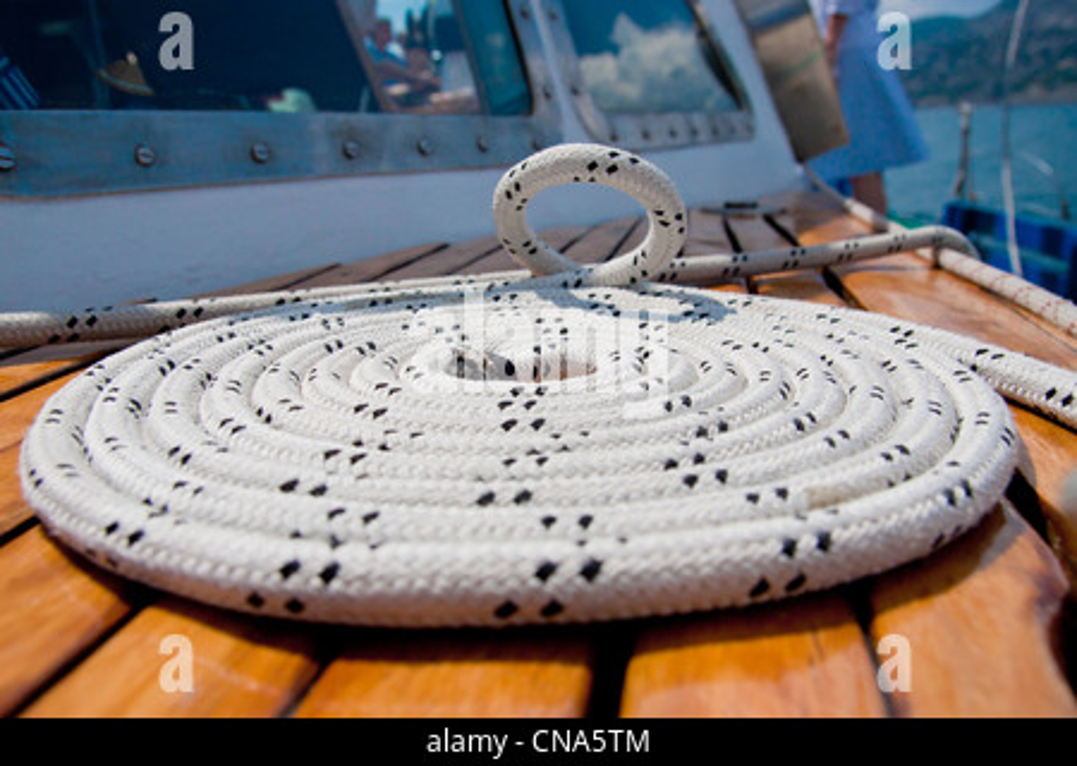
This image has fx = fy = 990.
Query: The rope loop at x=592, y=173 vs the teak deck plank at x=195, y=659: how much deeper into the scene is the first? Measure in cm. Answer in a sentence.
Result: Along the optical axis, the rope loop at x=592, y=173 is offset behind the teak deck plank at x=195, y=659 by 18 centimeters.
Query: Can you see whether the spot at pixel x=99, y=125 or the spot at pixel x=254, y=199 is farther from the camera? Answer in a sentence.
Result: Between the spot at pixel x=254, y=199 and the spot at pixel x=99, y=125, the one that lies farther from the camera is the spot at pixel x=254, y=199.
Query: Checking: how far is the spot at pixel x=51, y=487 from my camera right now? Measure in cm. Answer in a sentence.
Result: The depth of the spot at pixel x=51, y=487 is 26 centimeters.
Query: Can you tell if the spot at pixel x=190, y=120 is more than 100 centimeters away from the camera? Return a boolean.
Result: false
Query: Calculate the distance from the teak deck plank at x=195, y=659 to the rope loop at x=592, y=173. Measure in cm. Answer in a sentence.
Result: The distance of the teak deck plank at x=195, y=659 from the rope loop at x=592, y=173 is about 25 centimeters.
